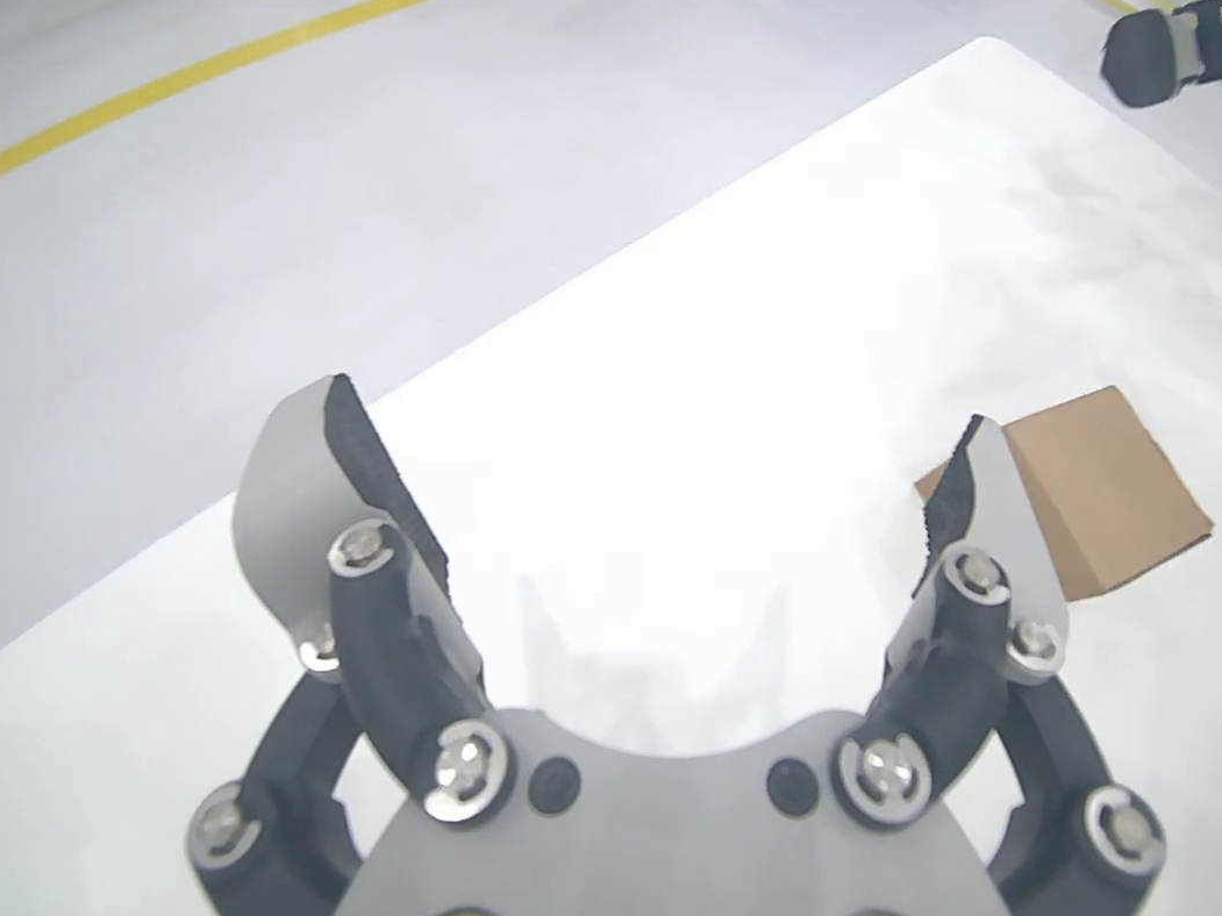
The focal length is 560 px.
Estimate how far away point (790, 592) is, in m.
0.28
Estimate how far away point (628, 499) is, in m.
0.29
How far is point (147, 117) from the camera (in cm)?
120.4
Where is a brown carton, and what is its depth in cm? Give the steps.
Location: (1110, 501)
Edge pixels: (1079, 398), (1143, 572)
Span in the image = √((1143 − 1079)² + (572 − 398)²) = 185 px
True span ≈ 8.6 cm
Depth = focal length × true span / span in the image = 560 × 8.6 / 185 = 26.0 cm
